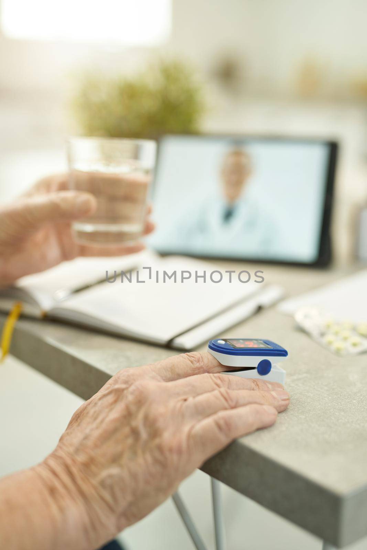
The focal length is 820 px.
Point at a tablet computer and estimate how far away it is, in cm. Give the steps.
Position in the image: (245, 198)
Endpoints: (154, 193), (331, 203)
Apparent size = √((331 - 154)² + (203 - 193)²) = 177 px
Real size ≈ 22.2 cm
Distance from the camera = focal length × real size / apparent size = 820 × 22.2 / 177 = 102.8 cm
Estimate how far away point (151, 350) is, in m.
0.744
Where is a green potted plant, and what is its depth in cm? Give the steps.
Position in the image: (141, 103)
Endpoints: (72, 109), (203, 96)
Apparent size = √((203 - 72)² + (109 - 96)²) = 132 px
Real size ≈ 19.3 cm
Distance from the camera = focal length × real size / apparent size = 820 × 19.3 / 132 = 119.9 cm
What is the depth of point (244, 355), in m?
0.646
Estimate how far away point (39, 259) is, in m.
0.881
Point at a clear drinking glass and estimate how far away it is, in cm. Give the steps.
Position in the image: (111, 186)
Endpoints: (110, 137), (112, 244)
Apparent size = √((112 - 110)² + (244 - 137)²) = 107 px
Real size ≈ 10.6 cm
Distance from the camera = focal length × real size / apparent size = 820 × 10.6 / 107 = 81.2 cm
